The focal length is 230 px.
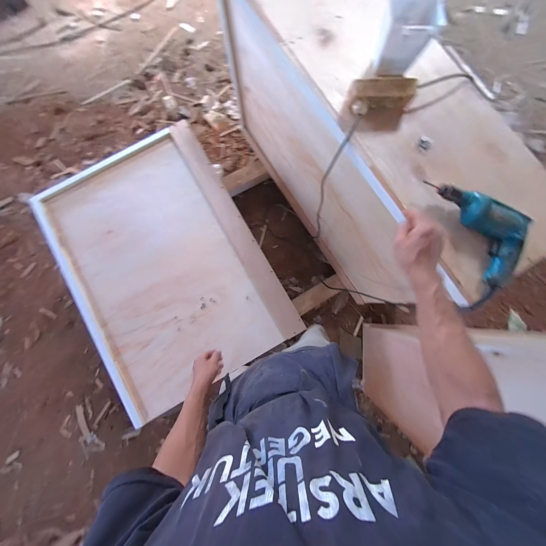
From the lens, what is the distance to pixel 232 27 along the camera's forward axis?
2.730ft

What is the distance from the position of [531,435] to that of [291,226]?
124.5 cm

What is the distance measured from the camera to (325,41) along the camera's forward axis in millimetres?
640

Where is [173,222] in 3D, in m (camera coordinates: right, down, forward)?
(-0.418, -0.209, 0.963)

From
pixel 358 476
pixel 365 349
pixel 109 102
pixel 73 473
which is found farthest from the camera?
pixel 109 102

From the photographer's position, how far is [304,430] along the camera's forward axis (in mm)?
295

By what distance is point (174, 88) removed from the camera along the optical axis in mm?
1559

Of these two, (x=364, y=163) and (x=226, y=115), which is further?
(x=226, y=115)

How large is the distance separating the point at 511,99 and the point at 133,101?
2.490 metres

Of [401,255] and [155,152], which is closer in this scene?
[401,255]

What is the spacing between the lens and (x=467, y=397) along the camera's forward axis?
336 millimetres

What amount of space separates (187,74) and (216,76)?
19.9cm

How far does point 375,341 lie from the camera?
112.5cm

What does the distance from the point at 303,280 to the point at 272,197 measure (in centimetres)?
54.5

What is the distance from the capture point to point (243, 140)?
58.78 inches

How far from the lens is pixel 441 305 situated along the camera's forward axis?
0.391 m

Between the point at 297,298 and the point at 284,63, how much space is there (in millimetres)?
1001

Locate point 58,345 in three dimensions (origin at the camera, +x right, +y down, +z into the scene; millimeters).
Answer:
(-1249, 419, 1340)

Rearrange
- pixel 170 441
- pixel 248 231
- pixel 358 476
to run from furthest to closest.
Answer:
1. pixel 248 231
2. pixel 170 441
3. pixel 358 476

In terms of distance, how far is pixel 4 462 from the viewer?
136.3 centimetres

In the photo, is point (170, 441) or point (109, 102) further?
point (109, 102)

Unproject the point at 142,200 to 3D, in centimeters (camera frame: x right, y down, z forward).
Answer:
(-56.2, -31.3, 99.4)

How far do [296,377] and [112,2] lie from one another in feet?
8.869
